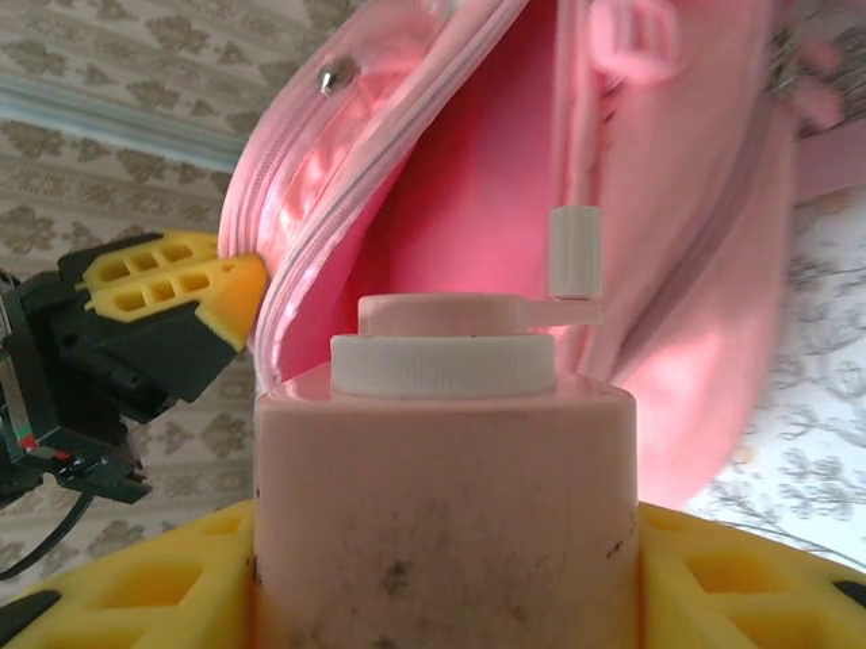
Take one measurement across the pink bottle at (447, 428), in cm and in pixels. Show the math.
Actual size: about 5.2 cm
Endpoints: (257, 428), (633, 428)
Apparent size = 633 - 257 = 376 px
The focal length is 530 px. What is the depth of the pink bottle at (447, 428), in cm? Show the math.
Depth = focal length * actual size / apparent size = 530 * 5.2 / 376 = 7.3 cm
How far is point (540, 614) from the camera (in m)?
0.069
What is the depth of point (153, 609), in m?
0.062
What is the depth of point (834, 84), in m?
0.237
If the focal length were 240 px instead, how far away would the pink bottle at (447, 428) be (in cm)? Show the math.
Depth = focal length * actual size / apparent size = 240 * 5.2 / 376 = 3.3 cm
